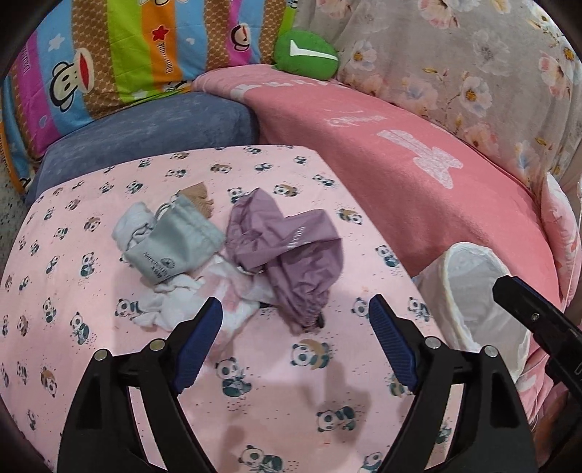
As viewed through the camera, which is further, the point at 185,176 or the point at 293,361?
the point at 185,176

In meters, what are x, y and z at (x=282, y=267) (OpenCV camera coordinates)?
(-0.012, 0.025, 0.191)

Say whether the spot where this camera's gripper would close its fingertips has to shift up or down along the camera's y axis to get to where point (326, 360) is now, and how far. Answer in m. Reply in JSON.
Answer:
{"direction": "down", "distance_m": 0.073}

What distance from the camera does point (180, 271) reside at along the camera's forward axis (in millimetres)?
183

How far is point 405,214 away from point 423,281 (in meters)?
0.165

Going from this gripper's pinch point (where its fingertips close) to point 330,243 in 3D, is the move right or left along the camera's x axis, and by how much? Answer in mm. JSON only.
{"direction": "right", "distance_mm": 31}

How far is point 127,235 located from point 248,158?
9.86 inches

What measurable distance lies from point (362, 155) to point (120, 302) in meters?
0.471

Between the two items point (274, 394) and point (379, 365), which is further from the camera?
point (379, 365)

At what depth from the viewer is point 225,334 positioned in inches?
6.78

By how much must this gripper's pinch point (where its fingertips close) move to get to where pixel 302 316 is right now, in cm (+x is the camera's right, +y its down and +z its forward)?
(0.5, 2.7, 4.1)

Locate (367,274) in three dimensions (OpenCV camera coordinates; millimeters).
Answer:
(82, 41, 248)

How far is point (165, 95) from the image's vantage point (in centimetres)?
66.0

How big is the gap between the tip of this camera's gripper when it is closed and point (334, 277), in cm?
6.1

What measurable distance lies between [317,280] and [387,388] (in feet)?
0.415

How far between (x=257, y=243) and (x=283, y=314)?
70 millimetres

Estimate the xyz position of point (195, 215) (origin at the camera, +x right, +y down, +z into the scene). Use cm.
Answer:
(-10.2, -2.3, 21.1)

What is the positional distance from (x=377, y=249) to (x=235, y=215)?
0.180 metres

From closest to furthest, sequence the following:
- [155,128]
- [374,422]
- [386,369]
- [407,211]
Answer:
1. [374,422]
2. [386,369]
3. [407,211]
4. [155,128]

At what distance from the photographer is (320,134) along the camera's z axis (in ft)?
1.556

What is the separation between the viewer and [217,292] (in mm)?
177

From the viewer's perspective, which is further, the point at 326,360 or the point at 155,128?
the point at 155,128

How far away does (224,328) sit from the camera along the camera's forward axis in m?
0.172

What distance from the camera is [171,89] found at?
66.6cm

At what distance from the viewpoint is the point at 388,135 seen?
47.2cm

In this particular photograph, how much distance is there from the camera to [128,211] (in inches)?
7.50

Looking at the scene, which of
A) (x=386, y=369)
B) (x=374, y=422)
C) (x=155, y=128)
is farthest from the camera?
(x=155, y=128)
